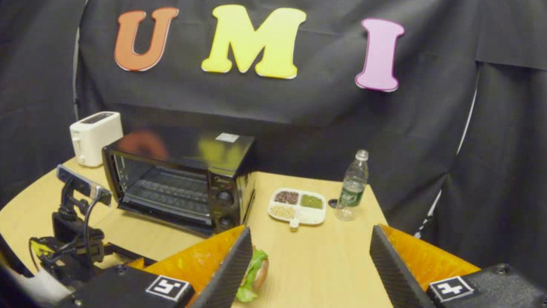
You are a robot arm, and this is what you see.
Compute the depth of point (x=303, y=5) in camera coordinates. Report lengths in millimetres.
about 678mm

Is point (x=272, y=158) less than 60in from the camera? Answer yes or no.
yes

